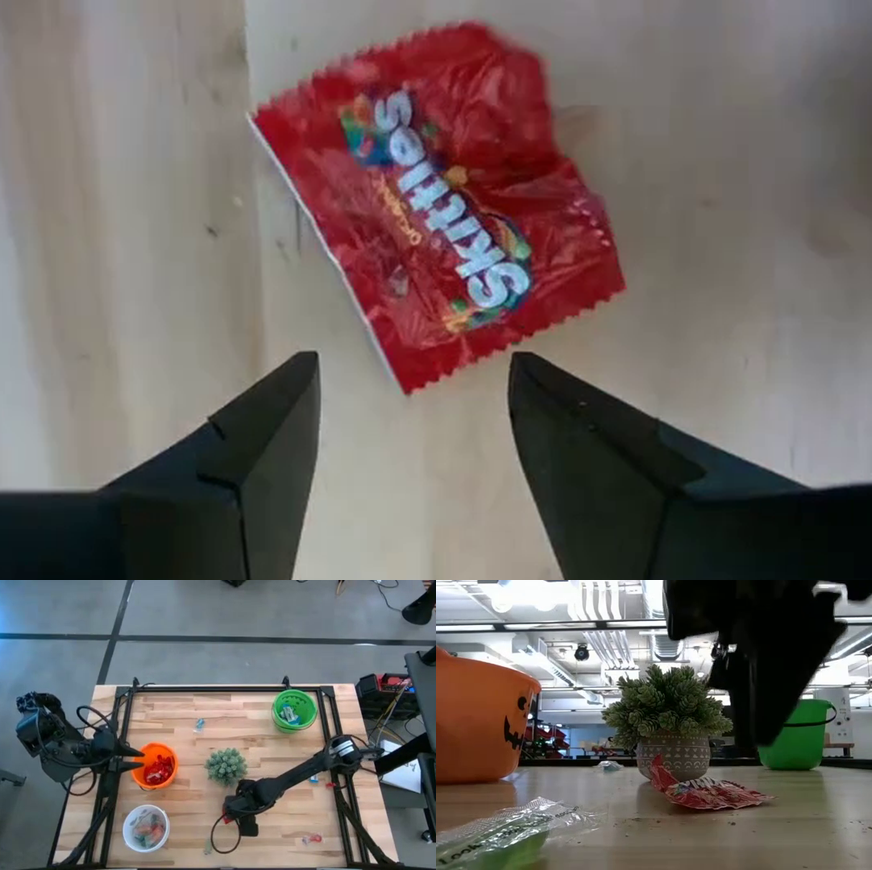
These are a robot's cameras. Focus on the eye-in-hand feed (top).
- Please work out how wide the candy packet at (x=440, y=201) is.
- 0.062 metres
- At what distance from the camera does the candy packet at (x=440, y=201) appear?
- 0.129 metres
